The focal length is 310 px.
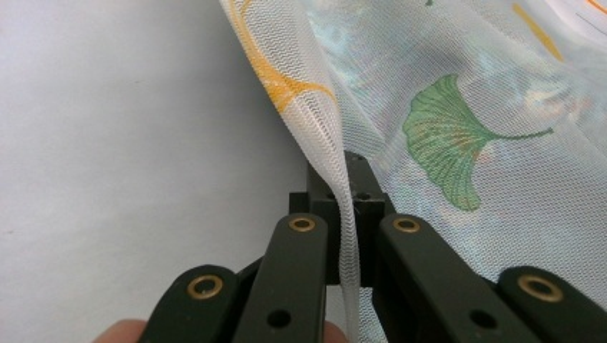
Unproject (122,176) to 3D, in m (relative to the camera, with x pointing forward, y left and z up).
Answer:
(0.138, 0.081, -0.002)

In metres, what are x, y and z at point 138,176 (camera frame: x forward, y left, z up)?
(0.140, 0.075, -0.002)

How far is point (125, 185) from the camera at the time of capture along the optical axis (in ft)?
0.450

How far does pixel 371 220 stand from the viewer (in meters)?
0.082

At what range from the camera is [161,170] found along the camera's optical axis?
143 mm

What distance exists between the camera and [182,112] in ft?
0.521

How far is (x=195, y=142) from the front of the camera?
15.4cm

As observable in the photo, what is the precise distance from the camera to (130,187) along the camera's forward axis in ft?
0.450

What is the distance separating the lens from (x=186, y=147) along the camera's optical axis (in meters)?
0.151

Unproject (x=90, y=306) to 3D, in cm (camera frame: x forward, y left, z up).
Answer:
(11.6, 8.0, -5.1)

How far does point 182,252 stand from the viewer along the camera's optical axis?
13.1 centimetres

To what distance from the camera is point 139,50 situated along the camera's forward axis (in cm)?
16.9
